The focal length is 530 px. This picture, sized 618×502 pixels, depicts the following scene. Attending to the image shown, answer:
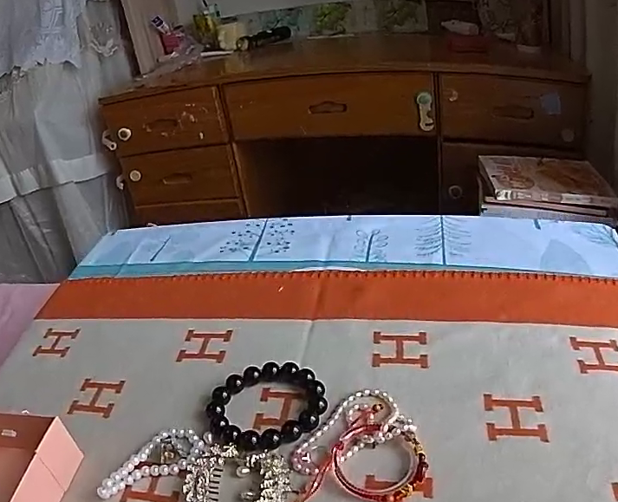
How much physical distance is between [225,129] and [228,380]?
3.170 feet

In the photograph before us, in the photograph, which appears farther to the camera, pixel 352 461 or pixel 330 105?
pixel 330 105

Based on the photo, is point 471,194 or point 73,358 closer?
point 73,358

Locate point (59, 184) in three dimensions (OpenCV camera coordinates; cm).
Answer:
(-66.2, -20.9, 132.4)

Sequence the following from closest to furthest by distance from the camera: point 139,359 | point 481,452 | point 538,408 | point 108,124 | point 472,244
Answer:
point 481,452 < point 538,408 < point 139,359 < point 472,244 < point 108,124

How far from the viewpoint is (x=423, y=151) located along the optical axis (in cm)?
130.1

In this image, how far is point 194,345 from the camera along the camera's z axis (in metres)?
0.47

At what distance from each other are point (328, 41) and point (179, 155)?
563 mm

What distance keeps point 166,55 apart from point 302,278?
4.201 feet

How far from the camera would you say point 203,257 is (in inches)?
23.80

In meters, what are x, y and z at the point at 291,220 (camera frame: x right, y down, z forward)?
(-0.021, -0.038, 0.654)

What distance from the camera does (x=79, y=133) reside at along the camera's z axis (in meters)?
1.36

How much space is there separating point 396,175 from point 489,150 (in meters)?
0.30

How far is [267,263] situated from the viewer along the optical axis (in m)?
0.57

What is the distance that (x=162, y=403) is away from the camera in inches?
16.10

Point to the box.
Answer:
(3, 497)

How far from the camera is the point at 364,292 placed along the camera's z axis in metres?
0.50

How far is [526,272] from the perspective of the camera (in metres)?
0.50
